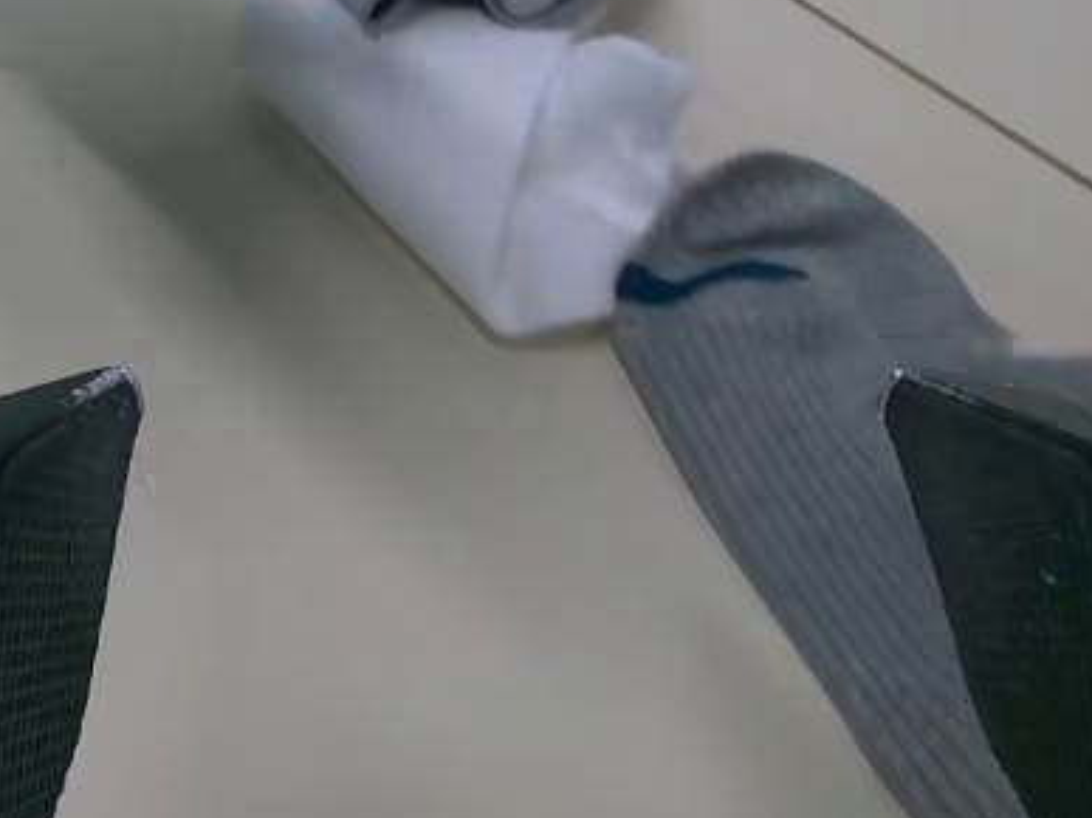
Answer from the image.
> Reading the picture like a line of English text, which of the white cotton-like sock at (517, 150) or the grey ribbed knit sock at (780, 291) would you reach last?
the grey ribbed knit sock
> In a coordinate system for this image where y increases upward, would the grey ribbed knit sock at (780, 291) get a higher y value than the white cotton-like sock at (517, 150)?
no
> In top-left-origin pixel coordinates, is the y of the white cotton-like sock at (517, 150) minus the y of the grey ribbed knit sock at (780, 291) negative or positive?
negative
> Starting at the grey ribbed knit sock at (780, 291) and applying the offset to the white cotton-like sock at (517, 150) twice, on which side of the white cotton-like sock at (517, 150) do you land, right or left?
left
